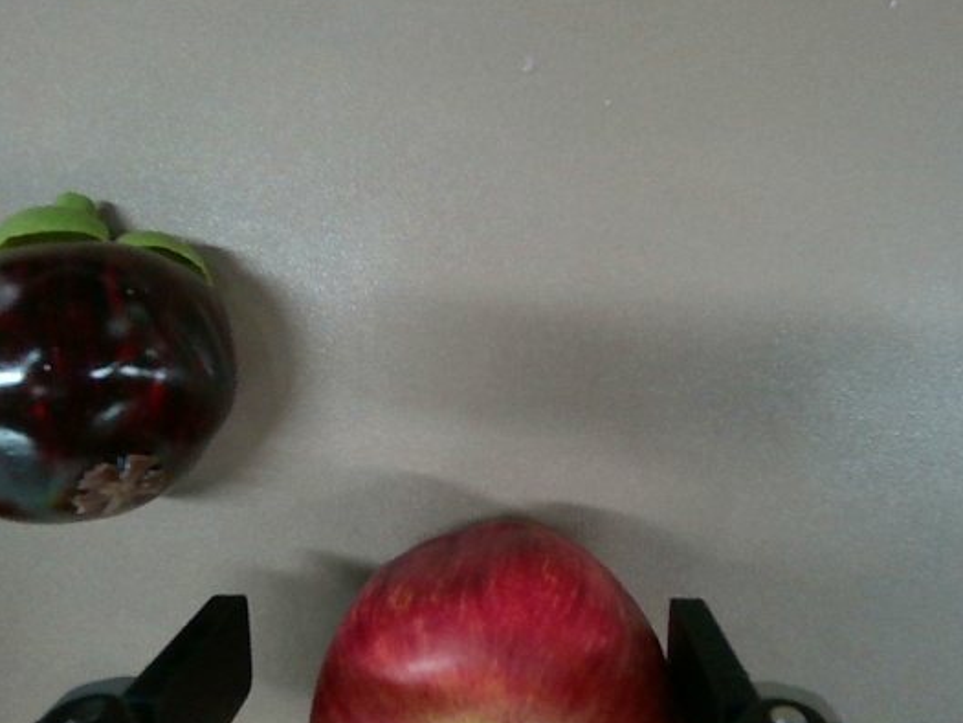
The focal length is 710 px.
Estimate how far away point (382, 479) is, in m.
0.176
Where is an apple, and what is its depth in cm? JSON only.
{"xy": [494, 668], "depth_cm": 11.9}
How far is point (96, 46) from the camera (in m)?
0.170
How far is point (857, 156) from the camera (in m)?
0.170
